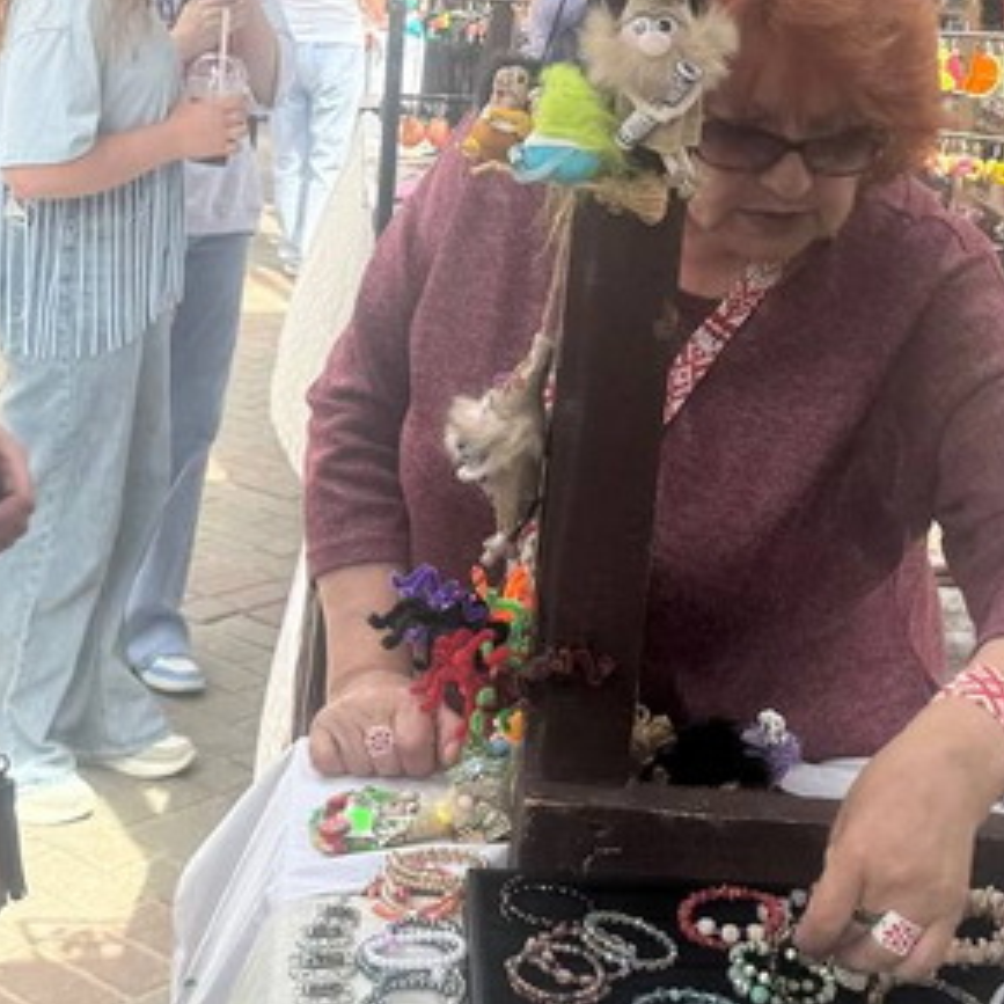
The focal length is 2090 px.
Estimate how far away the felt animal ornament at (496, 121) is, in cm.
175.4
